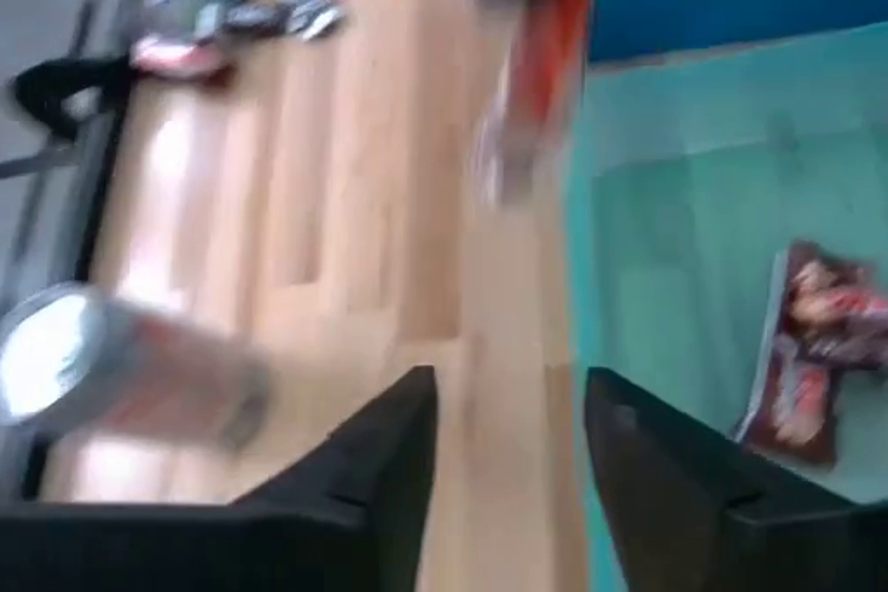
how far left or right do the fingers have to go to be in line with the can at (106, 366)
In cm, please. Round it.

left 16

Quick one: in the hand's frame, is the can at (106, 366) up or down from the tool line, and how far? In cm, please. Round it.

down 5

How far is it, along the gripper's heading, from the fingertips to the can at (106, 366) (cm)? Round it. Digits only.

11

